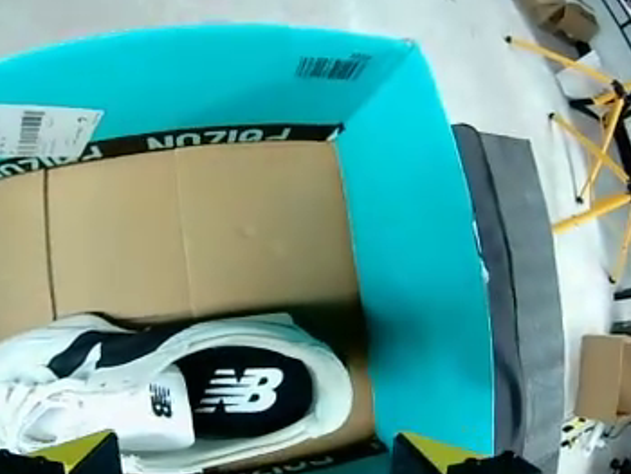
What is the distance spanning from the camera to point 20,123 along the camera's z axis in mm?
183

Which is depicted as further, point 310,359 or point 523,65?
point 523,65

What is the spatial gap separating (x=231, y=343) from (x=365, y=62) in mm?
187

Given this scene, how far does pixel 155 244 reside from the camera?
0.280m

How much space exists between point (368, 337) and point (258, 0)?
1.471m

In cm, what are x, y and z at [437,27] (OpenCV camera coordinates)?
(61.4, -102.4, 157.4)

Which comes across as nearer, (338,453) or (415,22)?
(338,453)

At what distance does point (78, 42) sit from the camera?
0.144 metres

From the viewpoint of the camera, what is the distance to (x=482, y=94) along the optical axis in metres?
1.550

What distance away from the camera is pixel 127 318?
0.262 meters

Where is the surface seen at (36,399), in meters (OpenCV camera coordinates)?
(-0.159, 0.089, 0.160)

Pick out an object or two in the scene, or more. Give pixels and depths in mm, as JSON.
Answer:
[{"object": "box", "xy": [429, 255], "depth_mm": 220}, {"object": "shoe", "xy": [179, 386], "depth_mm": 197}]

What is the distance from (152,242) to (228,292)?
73 millimetres

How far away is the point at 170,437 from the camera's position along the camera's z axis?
180 mm

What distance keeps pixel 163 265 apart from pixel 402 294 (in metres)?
0.181

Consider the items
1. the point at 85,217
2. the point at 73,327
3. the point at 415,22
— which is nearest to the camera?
the point at 73,327

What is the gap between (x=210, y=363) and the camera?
0.746 feet

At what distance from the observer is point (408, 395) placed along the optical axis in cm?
25.0
